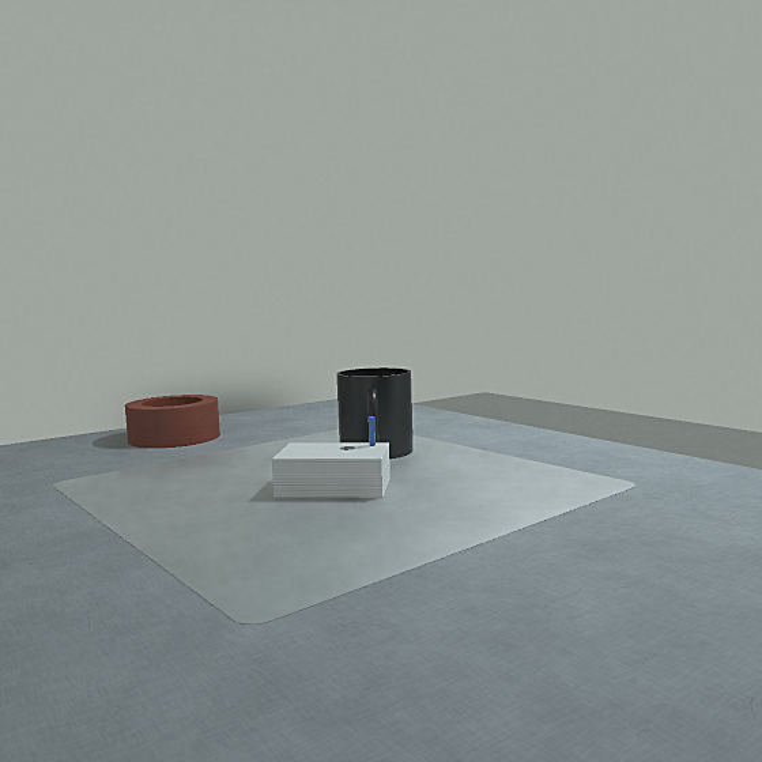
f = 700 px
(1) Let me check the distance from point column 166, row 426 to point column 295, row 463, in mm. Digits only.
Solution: 289
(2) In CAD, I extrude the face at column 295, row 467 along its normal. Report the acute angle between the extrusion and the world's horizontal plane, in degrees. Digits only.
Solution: 0
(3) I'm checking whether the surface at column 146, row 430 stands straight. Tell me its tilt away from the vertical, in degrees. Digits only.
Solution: 0
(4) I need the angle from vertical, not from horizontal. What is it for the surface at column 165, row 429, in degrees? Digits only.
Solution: 0
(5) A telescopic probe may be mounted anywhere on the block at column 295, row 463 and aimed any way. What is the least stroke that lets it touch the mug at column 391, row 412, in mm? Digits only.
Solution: 37
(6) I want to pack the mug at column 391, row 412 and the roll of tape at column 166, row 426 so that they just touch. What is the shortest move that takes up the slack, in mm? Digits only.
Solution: 185
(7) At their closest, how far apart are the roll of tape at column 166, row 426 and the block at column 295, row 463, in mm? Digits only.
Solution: 221
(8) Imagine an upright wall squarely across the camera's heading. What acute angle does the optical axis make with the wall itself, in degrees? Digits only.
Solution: 82
